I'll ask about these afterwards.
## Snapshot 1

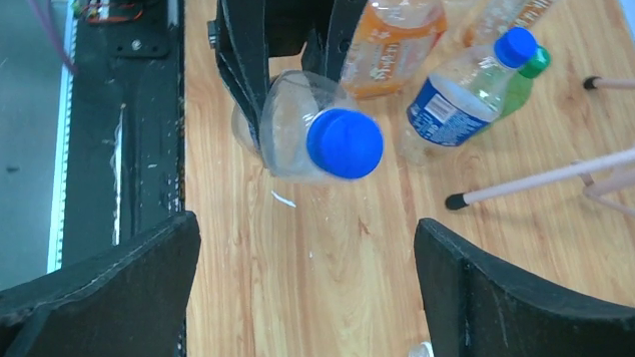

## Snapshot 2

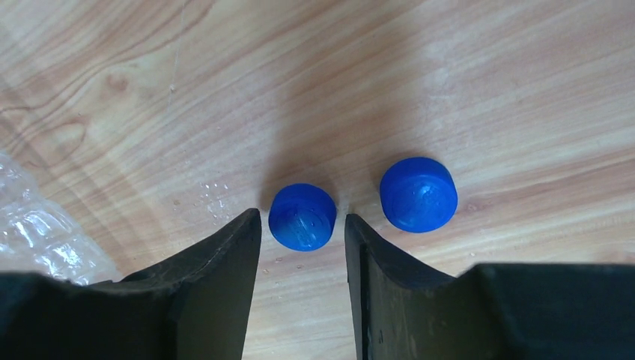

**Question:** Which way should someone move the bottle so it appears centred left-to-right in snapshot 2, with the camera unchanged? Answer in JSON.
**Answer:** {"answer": "right"}

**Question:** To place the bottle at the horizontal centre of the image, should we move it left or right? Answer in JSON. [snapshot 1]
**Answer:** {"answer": "left"}

